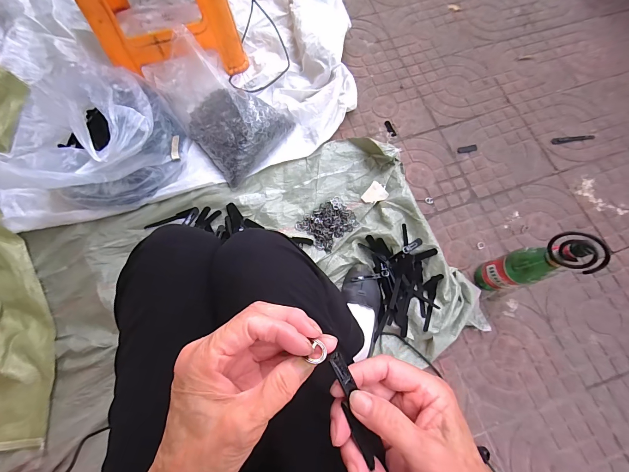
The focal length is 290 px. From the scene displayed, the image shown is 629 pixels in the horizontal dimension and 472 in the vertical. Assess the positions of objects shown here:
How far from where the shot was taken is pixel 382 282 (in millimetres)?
706

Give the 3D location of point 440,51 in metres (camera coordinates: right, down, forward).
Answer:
(0.397, -0.578, 0.921)

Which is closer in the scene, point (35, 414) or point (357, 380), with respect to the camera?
point (357, 380)

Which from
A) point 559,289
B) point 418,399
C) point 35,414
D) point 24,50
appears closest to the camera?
point 418,399

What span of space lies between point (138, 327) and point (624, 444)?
0.949m

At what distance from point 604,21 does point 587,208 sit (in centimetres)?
65.6

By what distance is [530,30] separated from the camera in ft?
3.102

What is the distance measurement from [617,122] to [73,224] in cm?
150.1

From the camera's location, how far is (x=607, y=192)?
2.527ft

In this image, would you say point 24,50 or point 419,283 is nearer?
point 419,283

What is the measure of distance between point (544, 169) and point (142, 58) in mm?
1115

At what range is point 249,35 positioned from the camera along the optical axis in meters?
0.906

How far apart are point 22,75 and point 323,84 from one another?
87.5 cm

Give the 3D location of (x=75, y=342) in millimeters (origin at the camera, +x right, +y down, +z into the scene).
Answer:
(-545, 244, 669)

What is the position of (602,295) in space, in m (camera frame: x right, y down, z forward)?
(0.684, 0.142, 0.696)

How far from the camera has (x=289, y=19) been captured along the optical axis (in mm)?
906

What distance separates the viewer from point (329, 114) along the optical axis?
82.4 centimetres

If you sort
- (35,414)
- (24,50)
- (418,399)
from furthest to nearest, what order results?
(24,50), (35,414), (418,399)

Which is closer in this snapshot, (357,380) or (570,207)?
(357,380)

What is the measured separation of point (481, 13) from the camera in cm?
96.7

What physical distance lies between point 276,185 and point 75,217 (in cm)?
50.1

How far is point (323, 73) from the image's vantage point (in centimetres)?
82.6

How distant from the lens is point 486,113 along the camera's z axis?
2.808 feet
